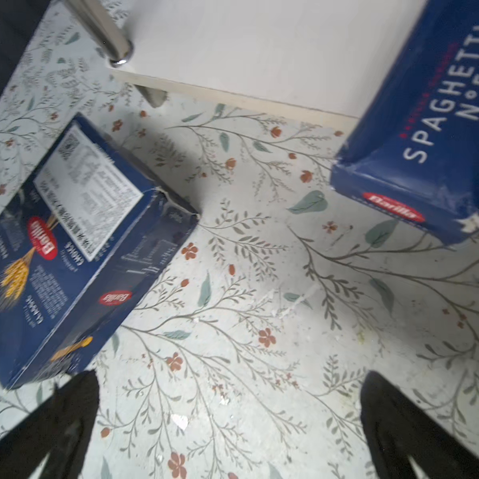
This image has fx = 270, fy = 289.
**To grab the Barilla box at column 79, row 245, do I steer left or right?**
left

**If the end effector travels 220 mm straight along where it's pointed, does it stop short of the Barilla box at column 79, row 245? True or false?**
false

